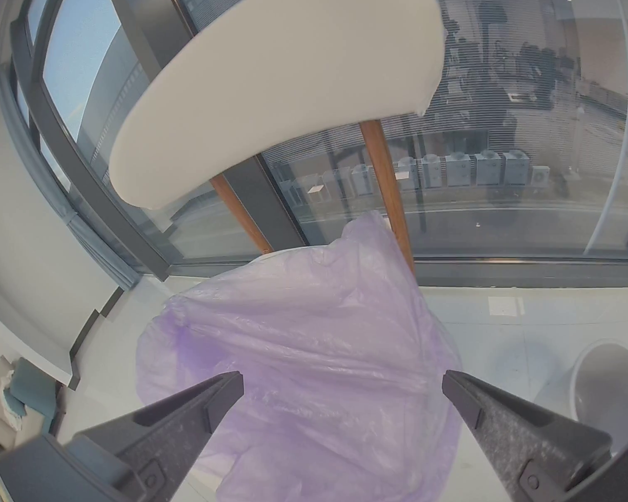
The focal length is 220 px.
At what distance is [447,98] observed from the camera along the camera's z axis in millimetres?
378

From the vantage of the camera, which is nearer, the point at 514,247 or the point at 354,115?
the point at 354,115

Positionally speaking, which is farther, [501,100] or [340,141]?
[340,141]

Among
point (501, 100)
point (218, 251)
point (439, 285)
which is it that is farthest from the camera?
point (218, 251)

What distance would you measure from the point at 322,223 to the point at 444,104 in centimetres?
51.3

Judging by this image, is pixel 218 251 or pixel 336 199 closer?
pixel 336 199

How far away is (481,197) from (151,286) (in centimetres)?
215.6

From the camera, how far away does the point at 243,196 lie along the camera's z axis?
0.673 metres

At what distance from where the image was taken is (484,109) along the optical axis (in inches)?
13.94

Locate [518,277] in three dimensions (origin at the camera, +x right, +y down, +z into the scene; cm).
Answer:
(64.6, 7.0, 50.9)

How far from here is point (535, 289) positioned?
1.613ft

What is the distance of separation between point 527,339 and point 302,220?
2.707 feet

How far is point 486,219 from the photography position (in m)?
0.529

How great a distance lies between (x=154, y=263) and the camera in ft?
4.757

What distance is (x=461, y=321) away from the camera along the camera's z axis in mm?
551

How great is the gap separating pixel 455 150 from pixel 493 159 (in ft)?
0.343

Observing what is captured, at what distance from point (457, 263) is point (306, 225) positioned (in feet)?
1.799

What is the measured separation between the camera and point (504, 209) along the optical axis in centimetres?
48.6

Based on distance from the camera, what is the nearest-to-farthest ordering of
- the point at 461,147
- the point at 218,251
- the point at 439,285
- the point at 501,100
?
the point at 501,100, the point at 461,147, the point at 439,285, the point at 218,251

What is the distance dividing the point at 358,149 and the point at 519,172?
0.434 meters

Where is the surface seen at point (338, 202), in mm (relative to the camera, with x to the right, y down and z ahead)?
(76, -156, 681)

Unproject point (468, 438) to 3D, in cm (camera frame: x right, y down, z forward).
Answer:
(36.5, 44.7, 32.8)

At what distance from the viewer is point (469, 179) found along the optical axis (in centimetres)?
48.2
